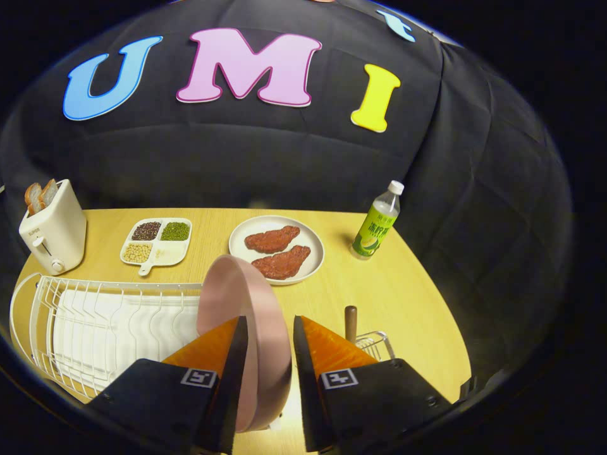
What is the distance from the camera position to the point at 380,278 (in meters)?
0.428

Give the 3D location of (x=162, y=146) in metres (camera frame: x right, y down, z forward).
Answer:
(-0.342, -0.242, 0.390)

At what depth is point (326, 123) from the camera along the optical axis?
1.668 feet

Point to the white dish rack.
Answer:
[74, 328]

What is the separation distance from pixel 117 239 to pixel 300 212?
0.480 meters

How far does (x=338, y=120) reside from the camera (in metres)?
0.514

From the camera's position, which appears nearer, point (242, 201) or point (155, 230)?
point (155, 230)

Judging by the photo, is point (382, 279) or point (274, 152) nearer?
point (382, 279)

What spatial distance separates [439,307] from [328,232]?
36.4cm

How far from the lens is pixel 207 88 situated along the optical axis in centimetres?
33.4

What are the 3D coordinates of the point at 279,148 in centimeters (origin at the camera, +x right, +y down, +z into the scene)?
(-5.9, -24.2, 51.5)

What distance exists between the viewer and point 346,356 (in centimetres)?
8.3

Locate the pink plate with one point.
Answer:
(246, 297)

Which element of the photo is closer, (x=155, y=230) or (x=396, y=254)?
(x=155, y=230)

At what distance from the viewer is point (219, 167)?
0.490m

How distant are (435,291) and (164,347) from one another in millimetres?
596

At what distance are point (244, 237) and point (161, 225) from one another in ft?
0.651

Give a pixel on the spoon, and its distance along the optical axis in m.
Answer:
(350, 323), 0.188 m

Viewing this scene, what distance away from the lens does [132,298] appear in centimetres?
24.4

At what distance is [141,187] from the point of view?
43.7 centimetres
